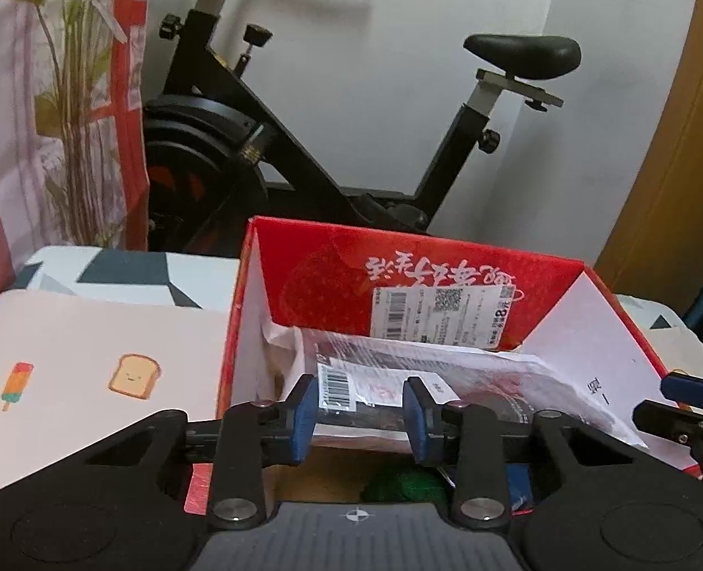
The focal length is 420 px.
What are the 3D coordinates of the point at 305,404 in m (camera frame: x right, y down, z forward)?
(-0.013, 0.033, 0.112)

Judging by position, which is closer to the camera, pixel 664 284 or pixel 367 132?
pixel 664 284

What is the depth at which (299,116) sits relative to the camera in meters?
1.017

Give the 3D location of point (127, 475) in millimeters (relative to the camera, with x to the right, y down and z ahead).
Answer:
(-40, 34, 61)

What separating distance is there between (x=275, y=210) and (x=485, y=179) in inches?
25.45

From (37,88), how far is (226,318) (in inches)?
13.38

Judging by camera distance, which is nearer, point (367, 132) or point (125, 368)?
point (125, 368)

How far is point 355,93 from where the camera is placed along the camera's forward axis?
992 mm

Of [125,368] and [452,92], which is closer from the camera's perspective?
[125,368]

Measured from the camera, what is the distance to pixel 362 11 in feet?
2.848

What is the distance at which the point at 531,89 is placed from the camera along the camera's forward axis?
0.748m

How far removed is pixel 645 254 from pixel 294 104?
875mm

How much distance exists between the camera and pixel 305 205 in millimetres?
882

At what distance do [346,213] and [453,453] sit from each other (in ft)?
2.663

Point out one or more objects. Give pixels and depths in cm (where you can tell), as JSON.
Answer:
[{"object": "exercise bike", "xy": [284, 140], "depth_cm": 79.9}, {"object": "white table", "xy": [86, 357], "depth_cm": 31.0}, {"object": "clear plastic packet", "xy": [484, 367]}, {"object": "open red cardboard box", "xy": [423, 272], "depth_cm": 33.3}]

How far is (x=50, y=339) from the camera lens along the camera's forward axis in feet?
1.025

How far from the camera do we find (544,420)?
0.087 metres

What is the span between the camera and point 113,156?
54.8cm
